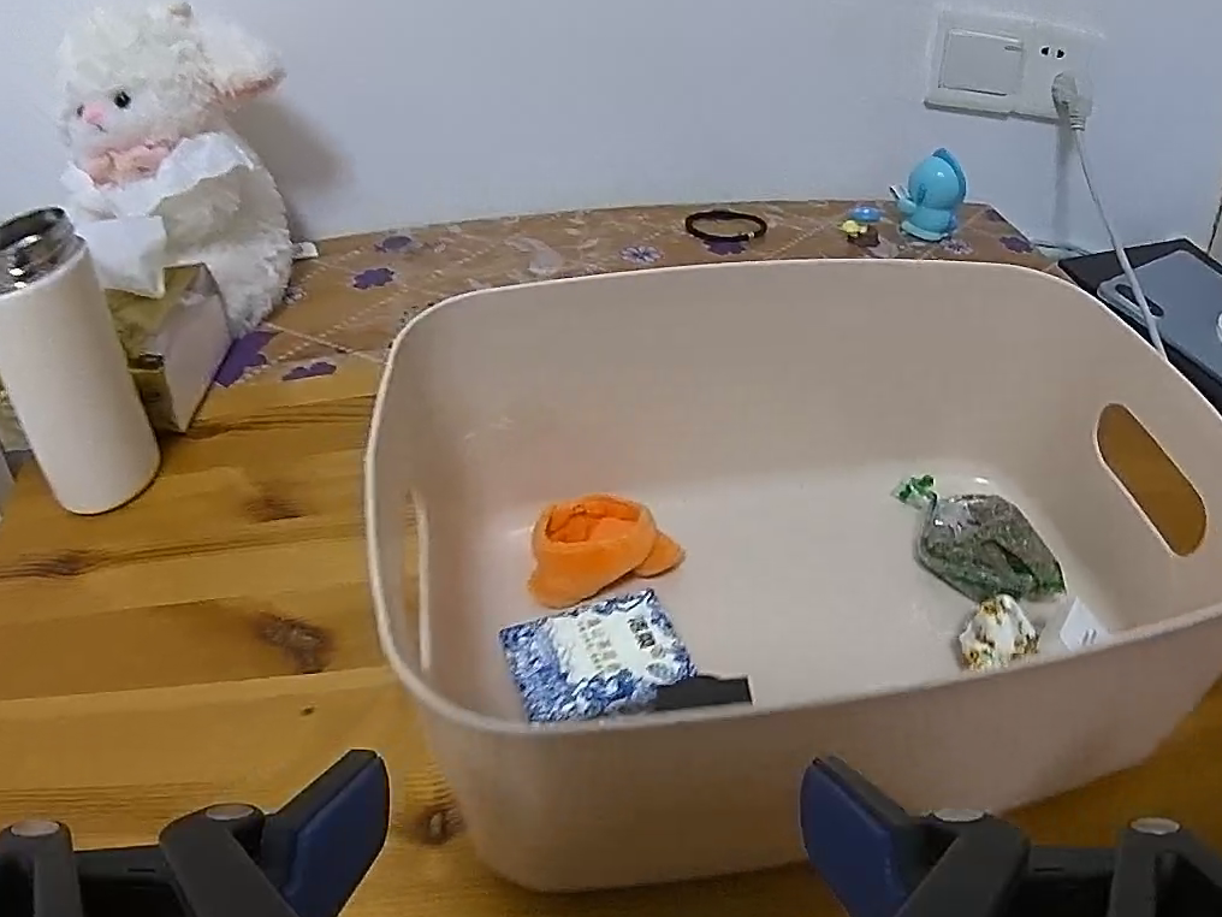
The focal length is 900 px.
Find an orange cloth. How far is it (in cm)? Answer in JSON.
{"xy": [598, 545], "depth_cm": 35.6}
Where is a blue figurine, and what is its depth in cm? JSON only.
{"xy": [935, 196], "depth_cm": 61.0}
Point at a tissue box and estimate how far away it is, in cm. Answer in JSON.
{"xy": [177, 335], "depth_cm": 45.4}
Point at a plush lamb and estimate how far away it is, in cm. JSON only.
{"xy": [177, 130], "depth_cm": 46.3}
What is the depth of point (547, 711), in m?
0.31
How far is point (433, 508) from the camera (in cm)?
34.0
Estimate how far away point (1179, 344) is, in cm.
61.2
